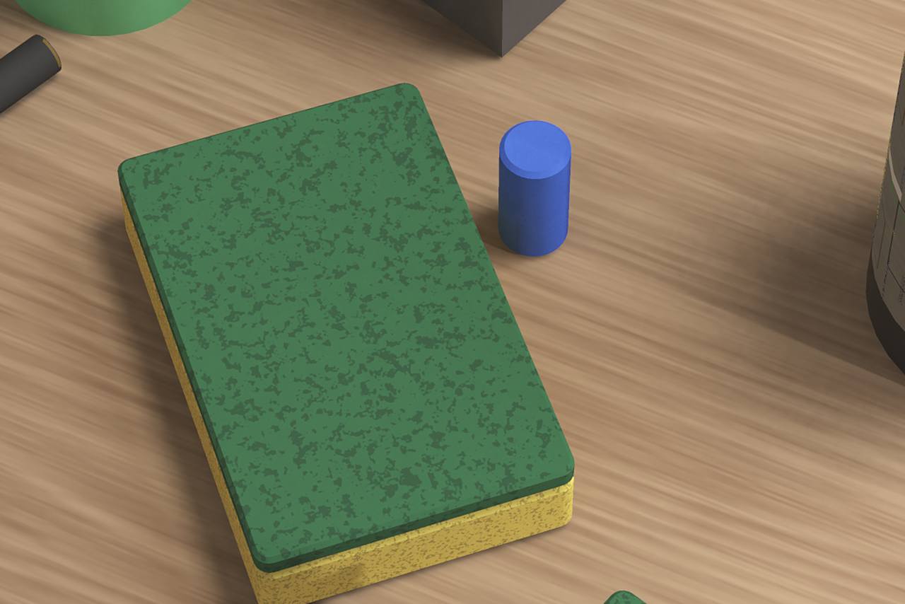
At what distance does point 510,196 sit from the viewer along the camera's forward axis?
77.9 centimetres

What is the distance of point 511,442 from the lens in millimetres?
741

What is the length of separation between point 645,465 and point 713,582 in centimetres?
3.2

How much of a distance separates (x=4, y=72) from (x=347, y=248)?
0.102 m

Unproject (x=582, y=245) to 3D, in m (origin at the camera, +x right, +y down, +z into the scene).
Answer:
(0.030, -0.013, 0.798)

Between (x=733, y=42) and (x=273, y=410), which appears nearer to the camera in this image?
(x=273, y=410)

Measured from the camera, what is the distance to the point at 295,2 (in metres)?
0.838

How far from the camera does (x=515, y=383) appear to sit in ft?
2.456

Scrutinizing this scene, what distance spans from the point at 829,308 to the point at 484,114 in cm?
9.6

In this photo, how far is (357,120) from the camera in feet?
2.584

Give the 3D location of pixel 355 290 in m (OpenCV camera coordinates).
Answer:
(-0.021, -0.003, 0.762)

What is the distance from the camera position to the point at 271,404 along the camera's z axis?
2.448ft

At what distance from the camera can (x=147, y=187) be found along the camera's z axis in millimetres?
778

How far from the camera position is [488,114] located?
2.687 ft

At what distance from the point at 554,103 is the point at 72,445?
14.4 cm

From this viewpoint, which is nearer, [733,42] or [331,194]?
[331,194]

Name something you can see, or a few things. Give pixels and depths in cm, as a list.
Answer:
- sponge (344,346): 75.4 cm
